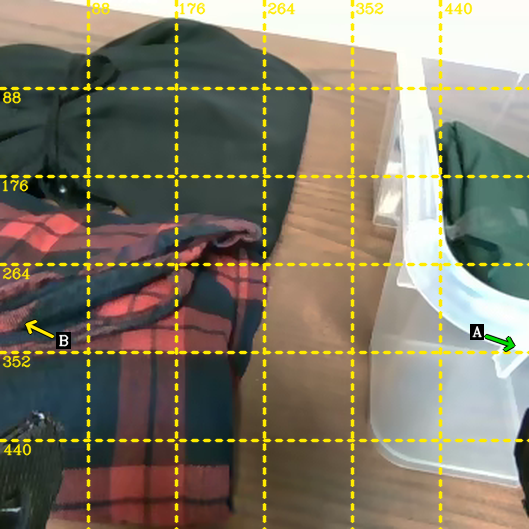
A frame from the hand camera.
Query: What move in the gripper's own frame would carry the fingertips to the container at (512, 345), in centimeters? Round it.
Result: Right 6 cm, up 1 cm, forward 2 cm
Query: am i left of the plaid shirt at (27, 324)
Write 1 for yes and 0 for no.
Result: 0
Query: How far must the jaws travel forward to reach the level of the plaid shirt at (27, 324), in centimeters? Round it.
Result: ~10 cm
